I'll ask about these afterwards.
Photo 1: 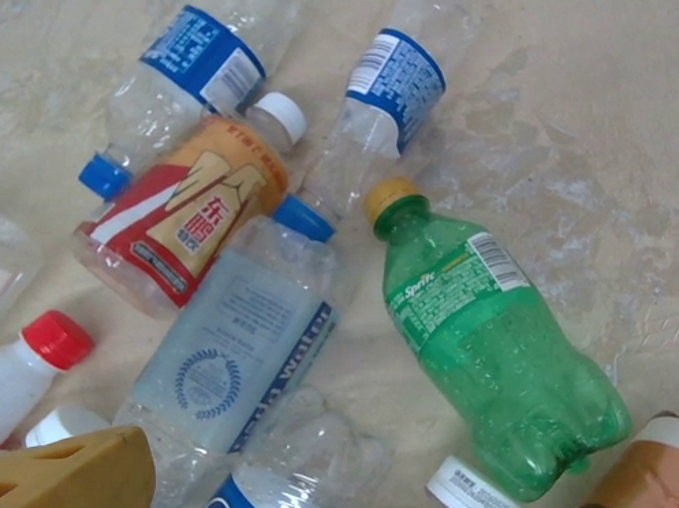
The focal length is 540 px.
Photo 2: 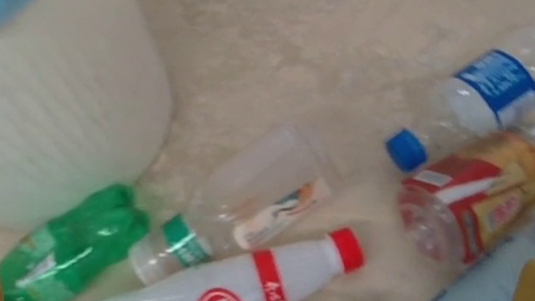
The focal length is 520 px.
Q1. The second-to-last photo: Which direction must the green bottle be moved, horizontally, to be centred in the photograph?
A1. left

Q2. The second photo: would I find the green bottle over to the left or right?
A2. left

